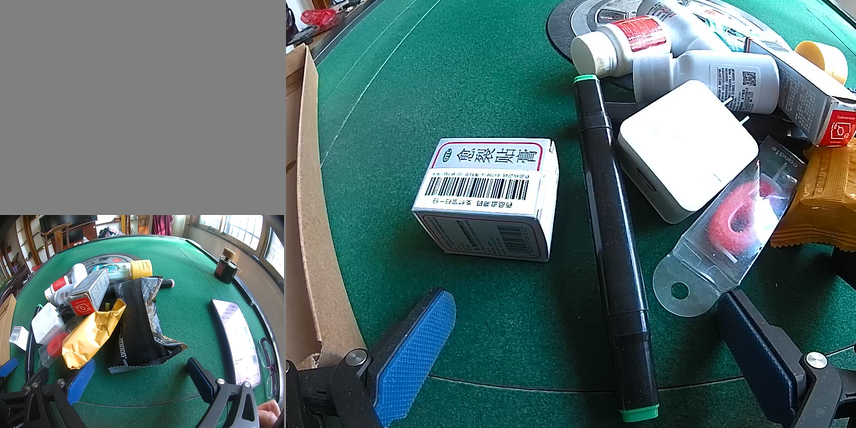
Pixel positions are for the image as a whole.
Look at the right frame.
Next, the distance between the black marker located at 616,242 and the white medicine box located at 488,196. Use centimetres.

4.5 cm

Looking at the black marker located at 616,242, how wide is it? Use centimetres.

1.3 cm

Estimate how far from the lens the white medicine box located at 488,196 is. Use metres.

0.097 m

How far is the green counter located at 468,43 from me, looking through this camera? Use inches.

8.6 in

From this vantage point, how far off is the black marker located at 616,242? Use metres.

0.105 m

